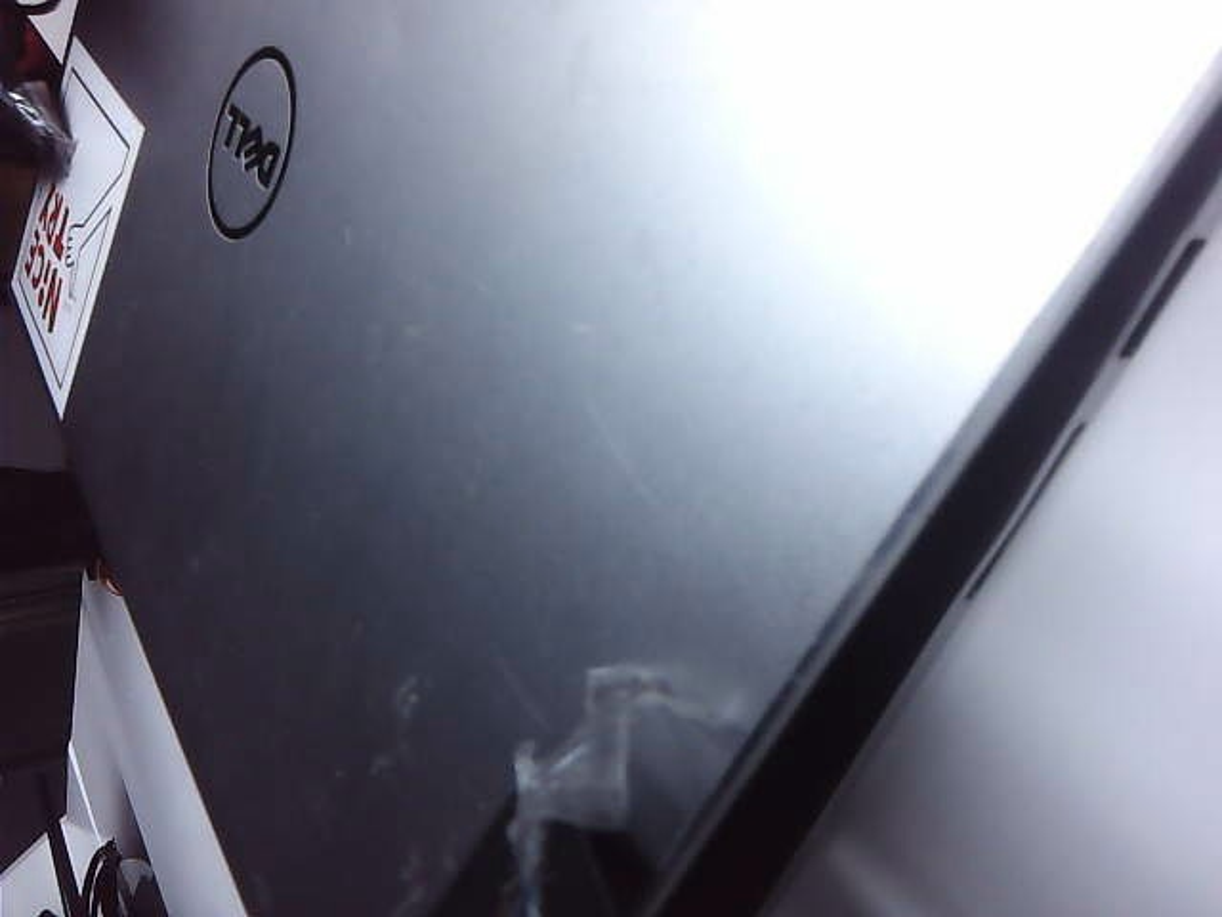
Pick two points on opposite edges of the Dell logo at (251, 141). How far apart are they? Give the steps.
Physical size ≈ 4.4 cm
Opposite edges: (234, 239), (268, 48)
Size in pixels = √((268 − 234)² + (239 − 48)²) = 194 px
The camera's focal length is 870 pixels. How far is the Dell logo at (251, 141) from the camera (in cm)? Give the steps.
Depth = focal length × physical size ÷ size in pixels = 870 × 4.4 ÷ 194 = 19.7 cm
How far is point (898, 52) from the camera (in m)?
0.104
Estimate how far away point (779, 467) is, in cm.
10.8
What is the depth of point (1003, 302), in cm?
9.4
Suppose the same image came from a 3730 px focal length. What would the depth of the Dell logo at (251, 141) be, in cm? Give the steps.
Depth = focal length × physical size ÷ size in pixels = 3730 × 4.4 ÷ 194 = 84.6 cm
